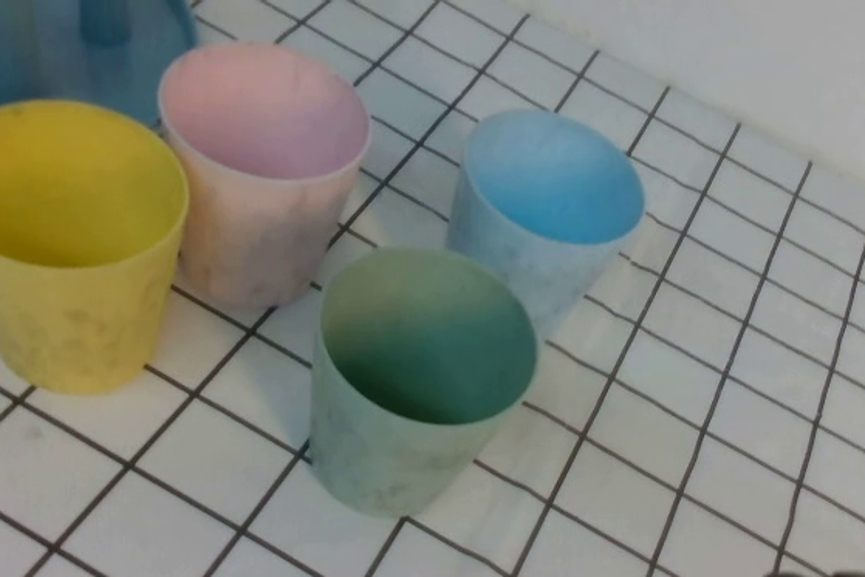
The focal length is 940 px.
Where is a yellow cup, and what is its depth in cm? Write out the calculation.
Location: (71, 194)
Edge pixels: (72, 102), (72, 392)
Span in pixels = 392 - 102 = 290 px
True span ~ 10.3 cm
Distance from the camera = focal length * true span / span in pixels = 940 * 10.3 / 290 = 33.4 cm
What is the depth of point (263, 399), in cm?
37.8
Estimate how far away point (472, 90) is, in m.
0.528
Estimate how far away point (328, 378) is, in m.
0.298
